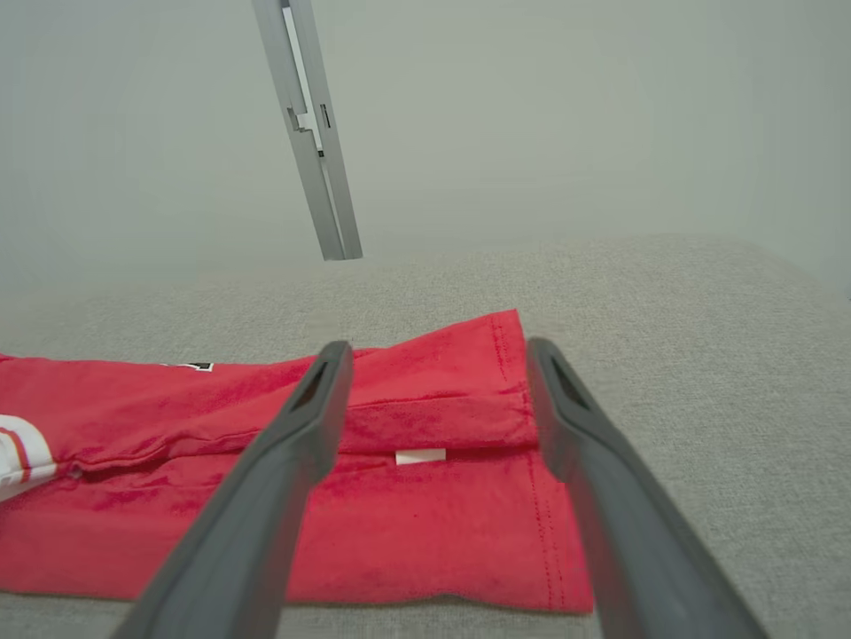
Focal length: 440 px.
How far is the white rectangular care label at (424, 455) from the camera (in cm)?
22.9
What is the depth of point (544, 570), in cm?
17.8
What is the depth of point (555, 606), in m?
0.172
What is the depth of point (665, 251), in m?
0.436
